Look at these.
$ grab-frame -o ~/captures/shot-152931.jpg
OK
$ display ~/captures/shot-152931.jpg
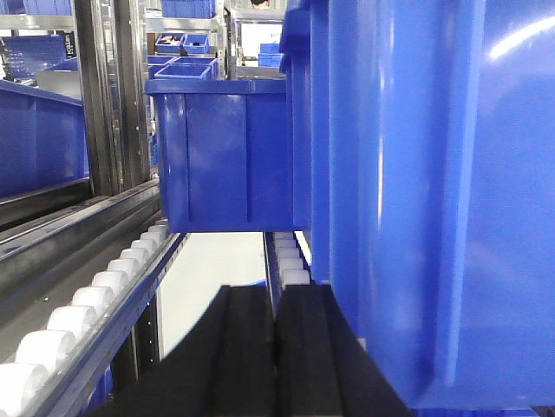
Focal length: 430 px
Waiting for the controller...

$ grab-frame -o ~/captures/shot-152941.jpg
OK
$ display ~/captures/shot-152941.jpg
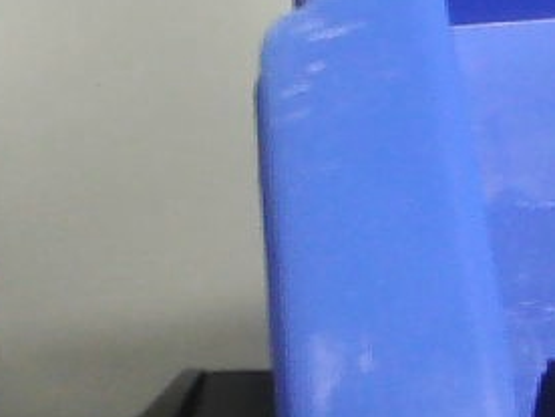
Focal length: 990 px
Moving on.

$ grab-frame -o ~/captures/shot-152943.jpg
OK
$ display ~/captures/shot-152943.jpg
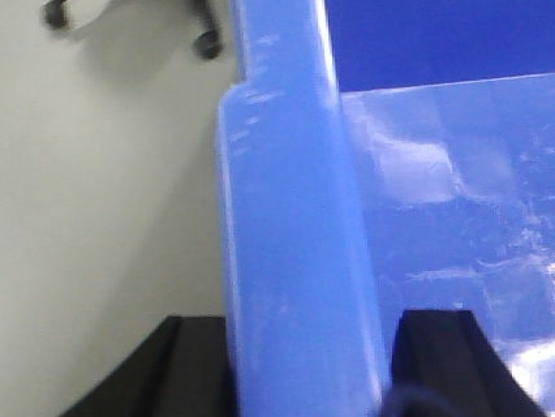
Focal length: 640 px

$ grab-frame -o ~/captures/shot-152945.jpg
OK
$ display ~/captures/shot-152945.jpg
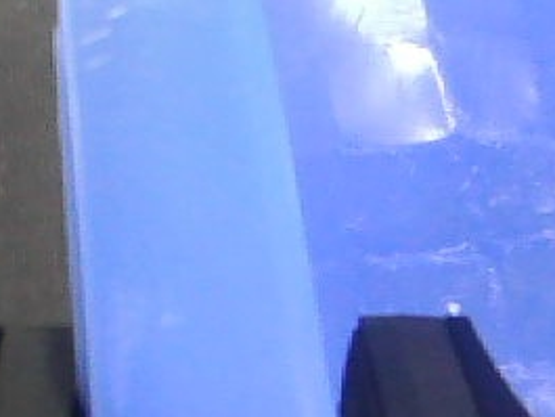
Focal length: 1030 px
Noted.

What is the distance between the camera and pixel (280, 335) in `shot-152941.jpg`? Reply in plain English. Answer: Approximately 0.100 m.
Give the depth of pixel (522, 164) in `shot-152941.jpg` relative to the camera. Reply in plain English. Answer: 0.294 m, roughly.
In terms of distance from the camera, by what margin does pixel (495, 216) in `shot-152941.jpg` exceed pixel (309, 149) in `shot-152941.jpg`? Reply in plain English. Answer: The gap is 0.180 m.
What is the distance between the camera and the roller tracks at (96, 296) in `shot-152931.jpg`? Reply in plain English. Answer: Maybe 0.375 m.
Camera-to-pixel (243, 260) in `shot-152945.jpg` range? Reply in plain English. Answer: Roughly 0.105 m.
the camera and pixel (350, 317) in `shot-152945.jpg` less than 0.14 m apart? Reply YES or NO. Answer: NO.
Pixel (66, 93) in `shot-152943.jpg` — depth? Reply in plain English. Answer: 1.452 m, roughly.
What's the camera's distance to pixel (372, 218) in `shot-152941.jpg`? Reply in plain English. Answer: Its depth is about 0.103 m.
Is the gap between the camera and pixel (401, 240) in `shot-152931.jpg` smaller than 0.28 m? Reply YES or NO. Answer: YES.
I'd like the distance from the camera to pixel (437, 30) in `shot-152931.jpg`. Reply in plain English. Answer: Maybe 0.139 m.
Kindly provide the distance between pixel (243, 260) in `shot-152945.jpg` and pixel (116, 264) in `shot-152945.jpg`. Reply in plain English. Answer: The distance is about 0.013 m.
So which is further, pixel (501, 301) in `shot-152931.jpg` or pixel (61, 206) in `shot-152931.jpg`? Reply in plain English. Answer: Pixel (61, 206) in `shot-152931.jpg` is the more distant one.
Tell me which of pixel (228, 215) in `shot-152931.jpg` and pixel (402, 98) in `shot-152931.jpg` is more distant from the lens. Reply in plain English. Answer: Pixel (228, 215) in `shot-152931.jpg` is farther.
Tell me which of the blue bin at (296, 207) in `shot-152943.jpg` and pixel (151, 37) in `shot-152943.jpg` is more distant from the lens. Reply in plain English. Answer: I think pixel (151, 37) in `shot-152943.jpg`.
